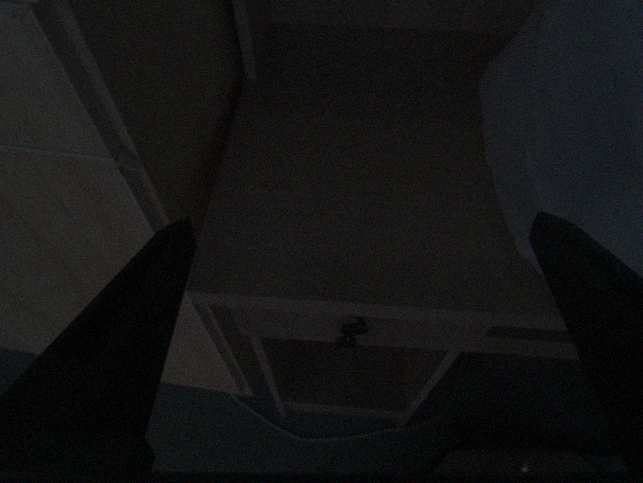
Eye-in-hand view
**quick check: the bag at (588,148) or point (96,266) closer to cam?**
The bag at (588,148).

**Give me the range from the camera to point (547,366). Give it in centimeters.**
About 109.0 cm.

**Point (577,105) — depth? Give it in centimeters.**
About 37.8 cm.

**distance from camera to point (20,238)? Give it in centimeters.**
About 49.8 cm.

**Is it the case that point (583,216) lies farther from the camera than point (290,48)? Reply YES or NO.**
NO.

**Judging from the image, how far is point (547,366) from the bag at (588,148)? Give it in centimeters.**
About 88.6 cm.

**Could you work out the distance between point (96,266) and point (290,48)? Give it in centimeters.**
About 38.9 cm.

